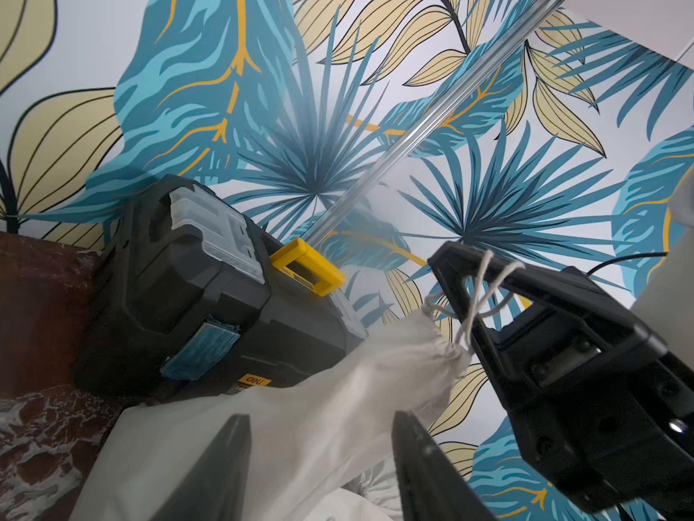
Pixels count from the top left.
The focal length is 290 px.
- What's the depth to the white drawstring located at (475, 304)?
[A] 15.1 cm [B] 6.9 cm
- A
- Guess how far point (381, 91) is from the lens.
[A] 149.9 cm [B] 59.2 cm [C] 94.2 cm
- B
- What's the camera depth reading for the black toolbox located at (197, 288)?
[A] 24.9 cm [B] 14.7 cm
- A
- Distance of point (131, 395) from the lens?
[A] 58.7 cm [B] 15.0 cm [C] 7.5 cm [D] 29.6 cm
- D
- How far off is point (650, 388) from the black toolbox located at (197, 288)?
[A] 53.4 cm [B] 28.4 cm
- B
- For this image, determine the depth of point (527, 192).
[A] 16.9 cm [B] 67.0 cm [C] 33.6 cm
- B
